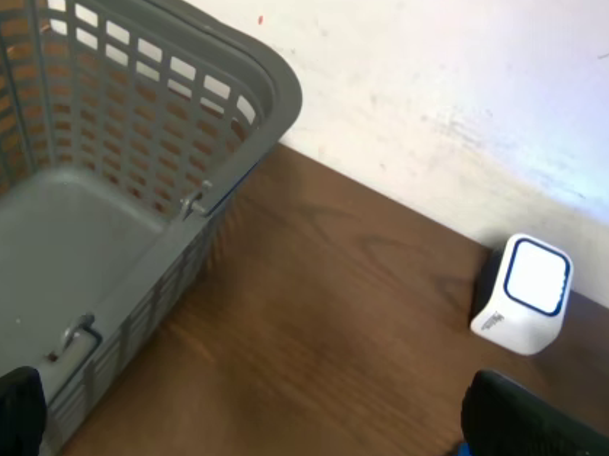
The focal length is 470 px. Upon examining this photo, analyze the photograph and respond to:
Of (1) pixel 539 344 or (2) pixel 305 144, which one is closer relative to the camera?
(1) pixel 539 344

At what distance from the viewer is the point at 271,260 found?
59.6 cm

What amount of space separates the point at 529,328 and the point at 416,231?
19.1 centimetres

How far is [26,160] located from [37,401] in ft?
1.659

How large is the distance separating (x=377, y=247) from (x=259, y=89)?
0.346m

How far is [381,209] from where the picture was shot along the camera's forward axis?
0.705m

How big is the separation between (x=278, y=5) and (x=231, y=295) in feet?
1.189

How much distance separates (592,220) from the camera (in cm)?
63.4

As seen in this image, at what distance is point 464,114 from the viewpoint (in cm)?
59.8

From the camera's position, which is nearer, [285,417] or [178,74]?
[178,74]

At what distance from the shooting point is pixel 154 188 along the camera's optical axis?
52.0cm

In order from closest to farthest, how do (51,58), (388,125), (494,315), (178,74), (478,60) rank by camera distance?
1. (178,74)
2. (51,58)
3. (478,60)
4. (494,315)
5. (388,125)

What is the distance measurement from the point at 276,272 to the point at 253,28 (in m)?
0.322

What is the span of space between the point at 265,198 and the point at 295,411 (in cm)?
28.6

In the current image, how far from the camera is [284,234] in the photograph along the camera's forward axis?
62.6 cm

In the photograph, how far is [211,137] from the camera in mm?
432

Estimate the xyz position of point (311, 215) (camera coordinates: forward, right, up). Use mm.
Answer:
(659, 8, 17)

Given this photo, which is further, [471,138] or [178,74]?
[471,138]

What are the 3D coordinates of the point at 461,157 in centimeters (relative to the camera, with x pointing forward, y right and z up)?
(63.9, 20.2, 9.2)

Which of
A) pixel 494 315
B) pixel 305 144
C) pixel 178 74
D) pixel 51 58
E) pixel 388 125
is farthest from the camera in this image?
pixel 305 144

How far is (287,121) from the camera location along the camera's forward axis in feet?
1.082

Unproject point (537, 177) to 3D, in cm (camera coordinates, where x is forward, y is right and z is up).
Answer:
(62.2, 28.7, 6.3)

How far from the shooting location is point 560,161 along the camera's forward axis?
598 millimetres
